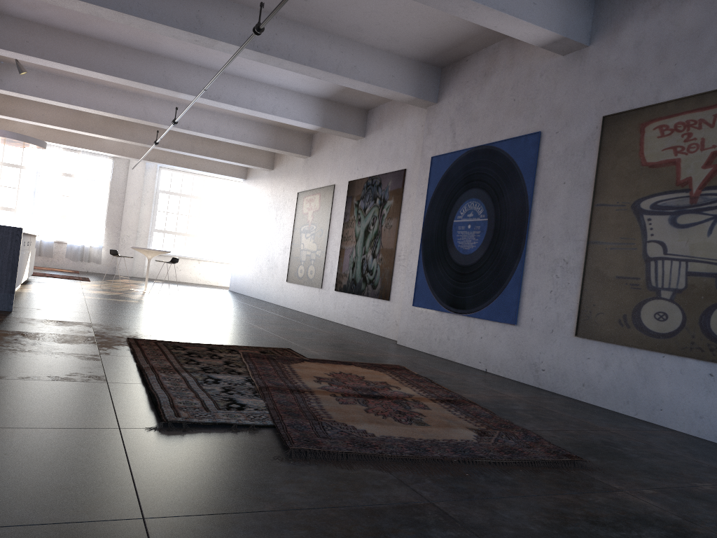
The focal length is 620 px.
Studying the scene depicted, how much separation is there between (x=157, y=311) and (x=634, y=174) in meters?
6.95

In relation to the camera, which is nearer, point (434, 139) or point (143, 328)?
point (143, 328)

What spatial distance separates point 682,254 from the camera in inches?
196

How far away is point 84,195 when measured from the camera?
771 inches

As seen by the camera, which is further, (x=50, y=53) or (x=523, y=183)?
(x=50, y=53)

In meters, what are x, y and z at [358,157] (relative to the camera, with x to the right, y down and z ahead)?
(-0.50, -2.35, 11.62)

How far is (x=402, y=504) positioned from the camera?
2466mm

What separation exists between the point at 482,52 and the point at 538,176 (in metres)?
2.22

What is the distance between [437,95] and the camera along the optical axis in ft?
28.8

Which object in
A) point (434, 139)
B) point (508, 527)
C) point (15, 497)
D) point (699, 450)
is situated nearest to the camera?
point (15, 497)

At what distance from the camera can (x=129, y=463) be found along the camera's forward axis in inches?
100.0

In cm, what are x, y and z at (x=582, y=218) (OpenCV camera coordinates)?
(192, -62, 603)

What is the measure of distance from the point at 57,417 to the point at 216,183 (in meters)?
19.6

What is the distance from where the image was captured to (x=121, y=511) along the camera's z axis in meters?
2.06

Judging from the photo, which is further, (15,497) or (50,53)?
(50,53)

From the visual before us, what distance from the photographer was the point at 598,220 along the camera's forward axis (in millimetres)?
5821

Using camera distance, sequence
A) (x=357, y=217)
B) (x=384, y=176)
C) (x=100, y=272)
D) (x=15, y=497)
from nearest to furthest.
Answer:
(x=15, y=497) < (x=384, y=176) < (x=357, y=217) < (x=100, y=272)

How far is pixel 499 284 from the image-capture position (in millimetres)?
7037

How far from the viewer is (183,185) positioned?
69.6 ft

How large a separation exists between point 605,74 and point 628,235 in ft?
5.43

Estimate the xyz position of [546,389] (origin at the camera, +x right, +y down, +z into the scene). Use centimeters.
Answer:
(162, 106, 620)

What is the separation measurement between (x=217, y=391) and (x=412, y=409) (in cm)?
130

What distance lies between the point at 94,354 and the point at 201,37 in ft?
13.9
